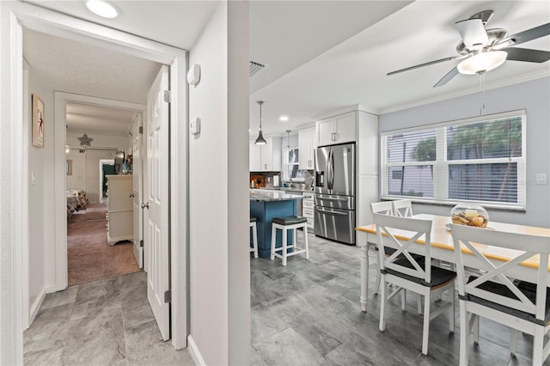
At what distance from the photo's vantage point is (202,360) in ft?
4.88

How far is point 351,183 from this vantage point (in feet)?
13.8

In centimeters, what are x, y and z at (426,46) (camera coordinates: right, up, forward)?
(141, 126, 222)

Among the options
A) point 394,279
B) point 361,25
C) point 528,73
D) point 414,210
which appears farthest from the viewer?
point 414,210

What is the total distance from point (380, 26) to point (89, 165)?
10047 millimetres

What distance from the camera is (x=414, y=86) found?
3.23 metres

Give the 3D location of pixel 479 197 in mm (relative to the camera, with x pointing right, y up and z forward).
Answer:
(2805, -194, 3275)

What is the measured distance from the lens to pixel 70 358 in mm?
1632

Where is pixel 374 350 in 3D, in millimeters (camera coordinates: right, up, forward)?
(701, -1186, 1690)

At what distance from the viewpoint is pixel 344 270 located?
124 inches

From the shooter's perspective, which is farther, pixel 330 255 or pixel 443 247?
pixel 330 255

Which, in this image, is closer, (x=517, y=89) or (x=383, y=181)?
(x=517, y=89)

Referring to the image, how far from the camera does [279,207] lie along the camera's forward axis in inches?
153

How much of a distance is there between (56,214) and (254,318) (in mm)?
2348

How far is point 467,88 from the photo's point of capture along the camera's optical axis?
3.27 metres

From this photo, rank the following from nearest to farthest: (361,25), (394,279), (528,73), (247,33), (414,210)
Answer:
(247,33), (361,25), (394,279), (528,73), (414,210)

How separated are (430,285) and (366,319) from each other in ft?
2.18

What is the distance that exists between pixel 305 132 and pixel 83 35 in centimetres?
477

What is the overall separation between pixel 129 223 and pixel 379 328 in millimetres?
4185

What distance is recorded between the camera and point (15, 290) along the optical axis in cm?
130

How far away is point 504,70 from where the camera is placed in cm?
273

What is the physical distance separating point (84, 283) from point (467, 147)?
523cm
